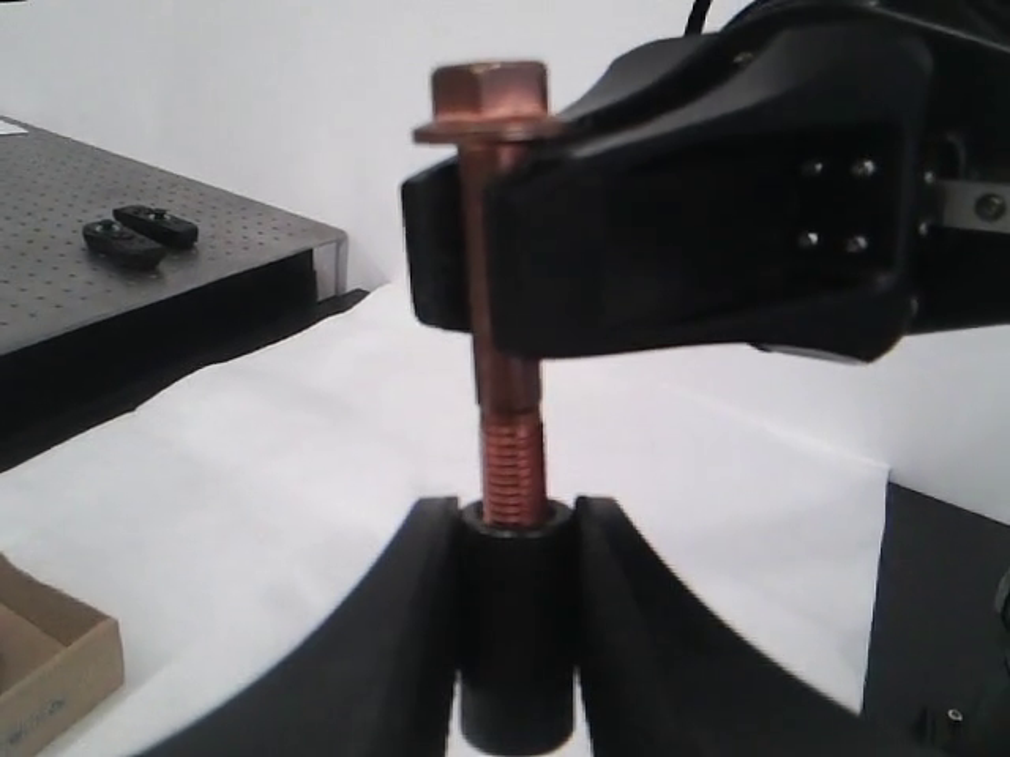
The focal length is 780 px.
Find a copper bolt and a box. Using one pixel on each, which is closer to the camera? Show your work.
Copper bolt: at (490, 103), depth: about 9.8 cm
Box: at (43, 678), depth: about 37.6 cm
Comparison: 9.8 < 37.6
Answer: copper bolt
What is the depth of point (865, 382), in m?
0.711
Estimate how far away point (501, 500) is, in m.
0.107
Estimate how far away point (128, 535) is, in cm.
53.3
